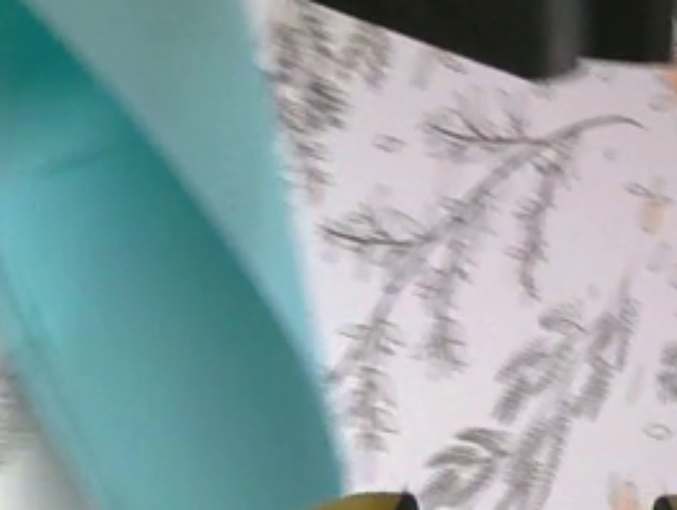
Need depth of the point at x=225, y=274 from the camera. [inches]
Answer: 6.6 inches or so.
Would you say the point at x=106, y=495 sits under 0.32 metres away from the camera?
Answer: Yes
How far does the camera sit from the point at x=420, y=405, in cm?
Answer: Roughly 20.3 centimetres from the viewpoint.
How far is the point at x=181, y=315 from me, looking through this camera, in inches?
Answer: About 6.4 inches.
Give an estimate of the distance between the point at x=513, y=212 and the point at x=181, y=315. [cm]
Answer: They're about 8.6 centimetres apart.
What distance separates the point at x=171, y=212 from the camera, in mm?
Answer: 160 millimetres or so.
